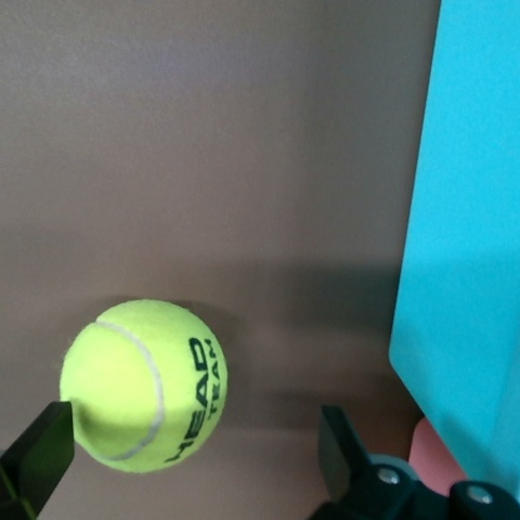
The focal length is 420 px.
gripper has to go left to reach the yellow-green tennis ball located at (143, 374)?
yes
